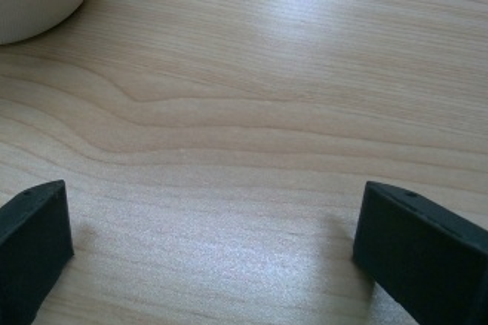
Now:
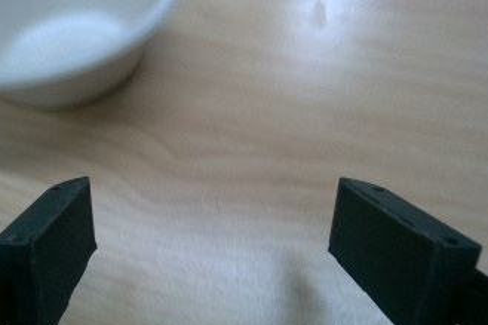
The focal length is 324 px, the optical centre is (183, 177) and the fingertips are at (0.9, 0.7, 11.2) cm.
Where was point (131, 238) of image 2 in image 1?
[75, 192]
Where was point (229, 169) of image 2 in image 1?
[193, 113]
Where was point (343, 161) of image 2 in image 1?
[323, 101]
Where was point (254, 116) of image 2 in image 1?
[222, 54]
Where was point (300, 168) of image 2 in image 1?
[274, 109]
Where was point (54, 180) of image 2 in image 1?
out of view
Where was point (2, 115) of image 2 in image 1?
out of view
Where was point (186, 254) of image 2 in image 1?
[142, 210]
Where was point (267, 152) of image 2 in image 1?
[237, 93]
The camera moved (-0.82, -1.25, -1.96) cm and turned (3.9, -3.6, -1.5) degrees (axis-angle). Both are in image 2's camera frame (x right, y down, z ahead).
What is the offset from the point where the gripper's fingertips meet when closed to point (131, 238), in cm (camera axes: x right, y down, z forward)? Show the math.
Match in image 1: (75, 192)
Lens distortion: small
Without the rotation = (75, 192) rotated by (-3.9, 3.6, 1.5) degrees = (96, 211)
Parallax in x = 96 - 131 = -35 px
Pixels from centre = 96 - 183 = -87 px
Depth = (focal length × move right - pixels from centre × move ahead) / parallax = (324 × (-0.82) - (-87) × (-1.96)) / (-35) = (-265.68 - 170.52) / (-35) = -436.2 / (-35) = 12.5 cm
Right of the camera = (x - centre x) × depth / focal length = (131 - 183) × 12.5 / 324 = -2.0 cm
Down from the camera = (y - centre y) × depth / focal length = (238 - 177) × 12.5 / 324 = 2.4 cm
From the fingertips = (right, down, depth) - fingertips = (-2.0, 2.4, 12.5) - (0.9, 0.7, 11.2) = (-2.9, 1.7, 1.3) cm
Between the fingers? no
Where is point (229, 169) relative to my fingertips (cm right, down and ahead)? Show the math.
Match in image 1: (193, 113)
Lens distortion: small
Without the rotation = (193, 113) rotated by (-3.9, 3.6, 1.5) degrees = (215, 136)
Parallax in y = 136 - 169 = -33 px
Pixels from centre = 136 - 177 = -41 px
Depth = (focal length × move down - pixels from centre × move ahead) / parallax = (324 × (-1.25) - (-41) × (-1.96)) / (-33) = (-405 - 80.36) / (-33) = -485.36 / (-33) = 14.7 cm
Right of the camera = (x - centre x) × depth / focal length = (229 - 183) × 14.7 / 324 = 2.1 cm
Down from the camera = (y - centre y) × depth / focal length = (169 - 177) × 14.7 / 324 = -0.4 cm
From the fingertips = (right, down, depth) - fingertips = (2.1, -0.4, 14.7) - (0.9, 0.7, 11.2) = (1.2, -1.1, 3.5) cm
Between the fingers? no
